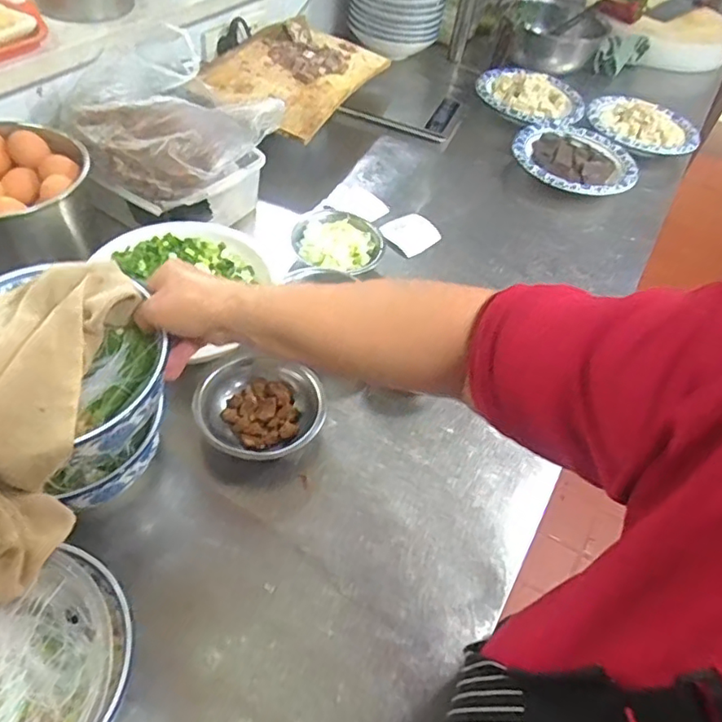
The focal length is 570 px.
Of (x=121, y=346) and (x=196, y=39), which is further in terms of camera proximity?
(x=196, y=39)

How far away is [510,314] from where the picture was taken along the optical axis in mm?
356

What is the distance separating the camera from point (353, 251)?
76.2 cm

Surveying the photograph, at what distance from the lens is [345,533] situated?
1.781 feet

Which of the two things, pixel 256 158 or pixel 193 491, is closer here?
pixel 193 491

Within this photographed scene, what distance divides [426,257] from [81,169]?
463 mm

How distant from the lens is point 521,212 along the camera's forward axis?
926 millimetres

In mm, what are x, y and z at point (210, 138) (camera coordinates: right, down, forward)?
(-192, -285, 724)

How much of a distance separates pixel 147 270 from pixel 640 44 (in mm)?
1390

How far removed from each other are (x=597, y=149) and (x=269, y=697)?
3.390ft

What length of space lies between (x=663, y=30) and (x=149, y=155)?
1.416m

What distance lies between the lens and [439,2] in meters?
1.196

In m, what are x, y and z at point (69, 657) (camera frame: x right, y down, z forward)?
(-0.188, 0.191, 0.365)

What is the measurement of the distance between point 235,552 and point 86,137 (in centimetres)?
53.4

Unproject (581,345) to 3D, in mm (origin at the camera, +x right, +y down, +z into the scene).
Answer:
(113, -8, 291)

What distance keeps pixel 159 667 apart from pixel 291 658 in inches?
4.14

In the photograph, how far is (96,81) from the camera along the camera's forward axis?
0.743 m

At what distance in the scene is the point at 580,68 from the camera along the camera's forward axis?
1.330m

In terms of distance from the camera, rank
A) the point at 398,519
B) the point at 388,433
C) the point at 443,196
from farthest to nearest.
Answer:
the point at 443,196 → the point at 388,433 → the point at 398,519

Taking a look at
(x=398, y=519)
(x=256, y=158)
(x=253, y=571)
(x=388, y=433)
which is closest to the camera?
(x=253, y=571)

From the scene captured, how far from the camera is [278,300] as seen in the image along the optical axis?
39.9cm

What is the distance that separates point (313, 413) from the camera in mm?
608

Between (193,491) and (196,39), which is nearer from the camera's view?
(193,491)
